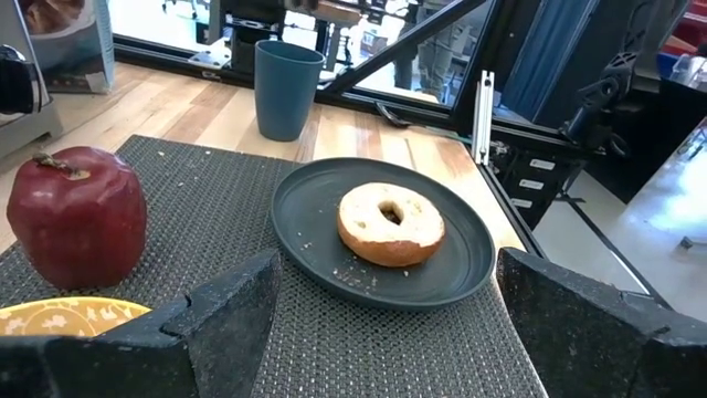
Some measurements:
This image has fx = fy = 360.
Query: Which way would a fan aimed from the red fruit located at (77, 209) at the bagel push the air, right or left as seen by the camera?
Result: Right
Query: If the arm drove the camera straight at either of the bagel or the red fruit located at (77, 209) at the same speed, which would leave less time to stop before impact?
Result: The red fruit
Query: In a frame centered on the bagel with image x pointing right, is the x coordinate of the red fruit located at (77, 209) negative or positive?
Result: Negative
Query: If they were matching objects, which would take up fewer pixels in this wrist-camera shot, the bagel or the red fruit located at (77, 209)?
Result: The bagel
